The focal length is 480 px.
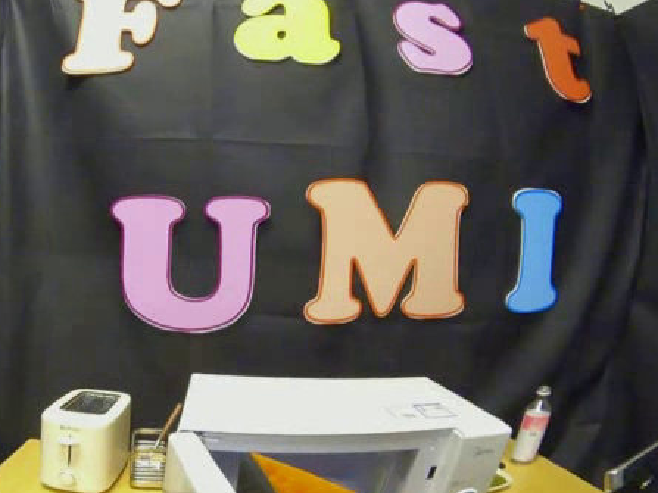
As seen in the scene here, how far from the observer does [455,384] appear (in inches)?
40.39

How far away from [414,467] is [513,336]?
59.5 cm

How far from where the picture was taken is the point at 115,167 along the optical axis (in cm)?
91.0

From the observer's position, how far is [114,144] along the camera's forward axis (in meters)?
0.914

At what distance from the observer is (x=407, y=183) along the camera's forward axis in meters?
1.021

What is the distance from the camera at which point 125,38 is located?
955 millimetres

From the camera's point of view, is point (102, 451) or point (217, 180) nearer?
point (102, 451)

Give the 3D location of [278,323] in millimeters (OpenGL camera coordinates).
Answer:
(-97, -174, -942)

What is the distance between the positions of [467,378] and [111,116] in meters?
1.049

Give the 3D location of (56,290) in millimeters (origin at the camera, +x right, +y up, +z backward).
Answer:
(-566, -110, -864)

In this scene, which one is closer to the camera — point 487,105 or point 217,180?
point 217,180

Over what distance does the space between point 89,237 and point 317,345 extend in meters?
0.544

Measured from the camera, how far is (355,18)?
1061mm

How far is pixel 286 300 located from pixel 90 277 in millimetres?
414

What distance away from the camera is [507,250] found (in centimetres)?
106.2

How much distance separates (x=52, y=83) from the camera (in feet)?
2.961

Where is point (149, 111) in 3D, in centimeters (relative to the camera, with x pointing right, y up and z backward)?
(-37.2, 34.2, -93.6)

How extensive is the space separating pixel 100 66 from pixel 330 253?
713 mm

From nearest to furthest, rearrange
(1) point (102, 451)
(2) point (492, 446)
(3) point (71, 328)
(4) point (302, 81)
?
(2) point (492, 446), (1) point (102, 451), (3) point (71, 328), (4) point (302, 81)

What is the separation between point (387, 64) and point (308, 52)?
0.193m

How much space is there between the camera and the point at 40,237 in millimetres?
865

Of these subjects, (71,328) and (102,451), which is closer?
(102,451)

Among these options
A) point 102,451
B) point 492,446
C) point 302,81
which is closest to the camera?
point 492,446
